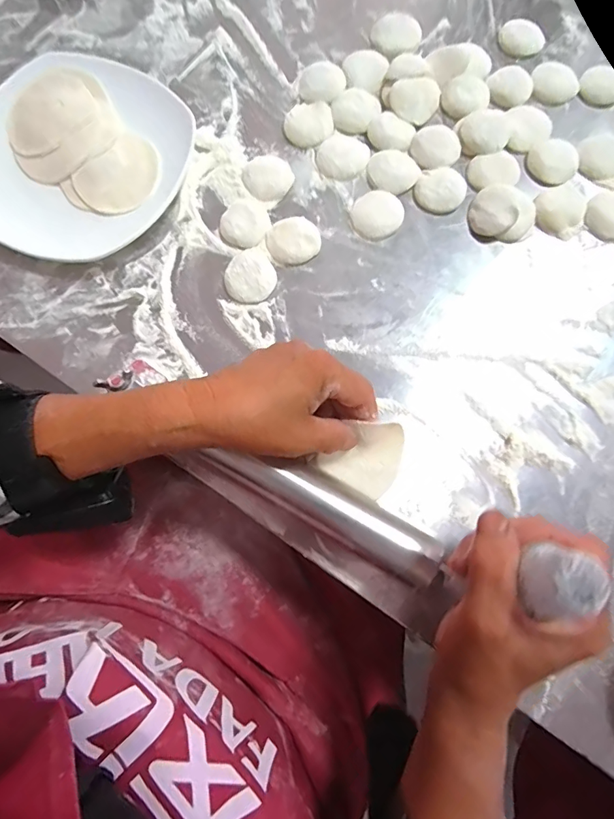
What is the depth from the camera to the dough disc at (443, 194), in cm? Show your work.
Opposite edges: (413, 191), (467, 191)
Actual size parallel to the image plane: about 4.4 cm
Size in pixels = 467 - 413 = 54 px
Focal length: about 440 px
Distance from the camera = focal length * actual size / size in pixels = 440 * 4.4 / 54 = 35.9 cm
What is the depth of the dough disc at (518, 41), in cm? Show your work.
Opposite edges: (497, 39), (545, 39)
Actual size parallel to the image plane: about 4.3 cm
Size in pixels = 545 - 497 = 48 px
Distance from the camera = focal length * actual size / size in pixels = 440 * 4.3 / 48 = 39.4 cm
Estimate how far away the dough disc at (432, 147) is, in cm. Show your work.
Opposite edges: (409, 148), (461, 148)
Actual size parallel to the image plane: about 4.3 cm
Size in pixels = 461 - 409 = 52 px
Distance from the camera = focal length * actual size / size in pixels = 440 * 4.3 / 52 = 36.4 cm
